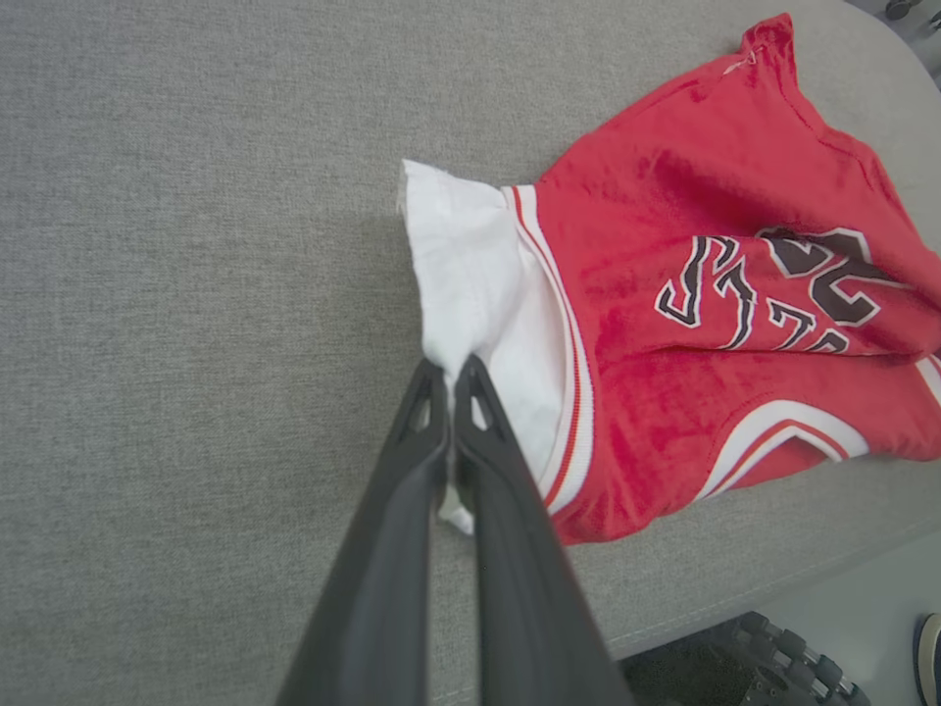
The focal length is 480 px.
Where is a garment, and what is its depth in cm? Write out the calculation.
Pixel: (704, 302)
Edge pixels: (640, 101), (787, 474)
Size in pixels = sqrt((787 - 640)**2 + (474 - 101)**2) = 401 px
Actual size ~ 20.8 cm
Distance = focal length * actual size / size in pixels = 480 * 20.8 / 401 = 24.9 cm
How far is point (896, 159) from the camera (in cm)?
36.5
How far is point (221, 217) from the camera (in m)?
0.18
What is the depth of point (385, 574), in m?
0.06
